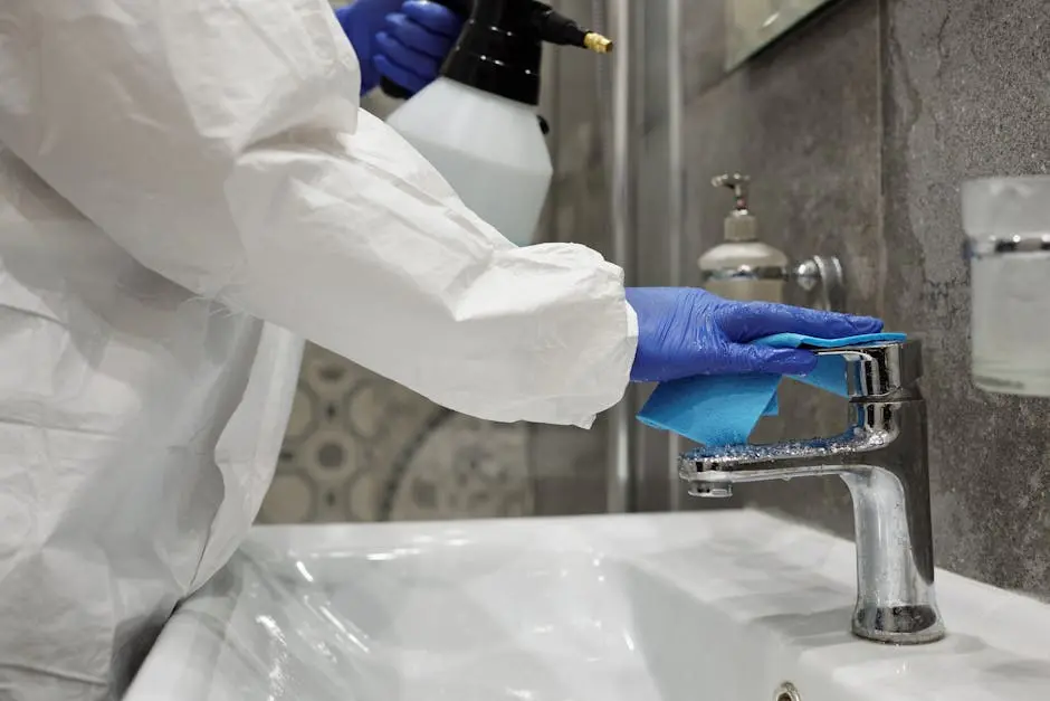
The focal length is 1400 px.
Q: How far away from the viewer does the blue cleaning cloth located at [743, 391] sit (metres)? Roughly is fine.
A: 0.84
Q: Longest side of the faucet base — how long (metres)? Roughly is fine.
A: 0.05
Q: Where along the depth axis is the faucet lever handle, counting from the camera (metres)? Roughly is fine.
A: 0.84
